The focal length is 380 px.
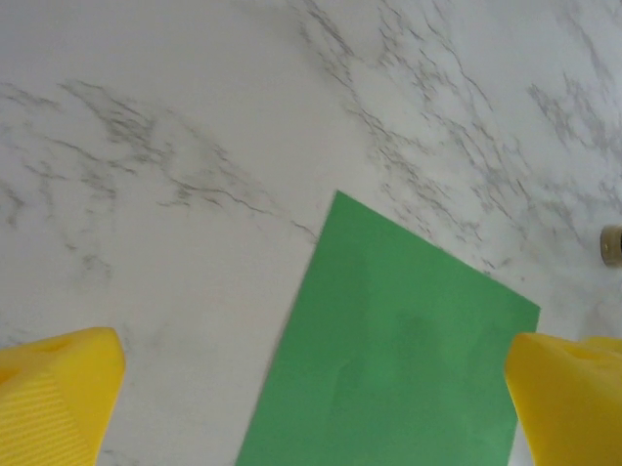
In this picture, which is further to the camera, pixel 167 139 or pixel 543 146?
pixel 543 146

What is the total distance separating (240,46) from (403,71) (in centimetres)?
10.6

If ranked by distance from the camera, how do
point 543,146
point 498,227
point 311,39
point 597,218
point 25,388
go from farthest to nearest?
point 597,218
point 543,146
point 498,227
point 311,39
point 25,388

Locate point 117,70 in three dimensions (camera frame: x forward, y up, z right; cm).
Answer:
(16.5, 7.1, -8.4)

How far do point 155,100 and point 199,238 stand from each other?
66mm

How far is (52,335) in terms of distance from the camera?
14.9 cm

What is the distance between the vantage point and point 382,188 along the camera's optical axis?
22.7cm

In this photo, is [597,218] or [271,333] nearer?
[271,333]

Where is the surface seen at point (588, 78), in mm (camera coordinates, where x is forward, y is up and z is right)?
(339, 139, 249)

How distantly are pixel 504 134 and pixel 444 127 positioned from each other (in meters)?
0.061

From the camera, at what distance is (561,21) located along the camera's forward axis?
0.325 meters

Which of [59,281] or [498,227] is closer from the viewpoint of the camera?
[59,281]

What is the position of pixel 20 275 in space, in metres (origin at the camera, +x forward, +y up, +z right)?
(0.145, -0.017, -0.112)

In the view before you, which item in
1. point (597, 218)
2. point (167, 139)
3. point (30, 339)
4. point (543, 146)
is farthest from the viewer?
point (597, 218)

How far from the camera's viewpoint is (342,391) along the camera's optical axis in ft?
0.679

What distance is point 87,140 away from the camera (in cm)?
15.8

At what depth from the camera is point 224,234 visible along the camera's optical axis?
0.599ft

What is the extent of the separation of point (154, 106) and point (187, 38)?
38 millimetres

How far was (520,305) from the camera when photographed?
27.8cm

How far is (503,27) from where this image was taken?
288 mm

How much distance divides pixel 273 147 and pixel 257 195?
1.07 inches

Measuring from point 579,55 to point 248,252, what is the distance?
1.143ft

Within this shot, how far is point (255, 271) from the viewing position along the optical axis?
0.619 ft
